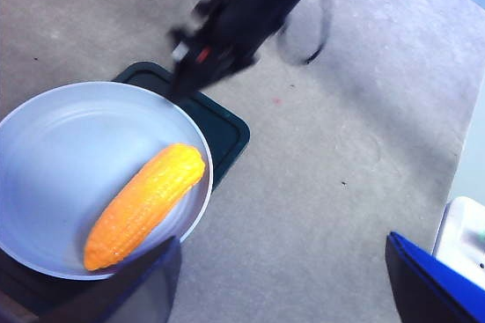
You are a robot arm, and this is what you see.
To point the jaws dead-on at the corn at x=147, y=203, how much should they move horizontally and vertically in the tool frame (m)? left 0.125, down 0.101
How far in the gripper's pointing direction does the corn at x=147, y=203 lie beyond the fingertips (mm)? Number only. 216
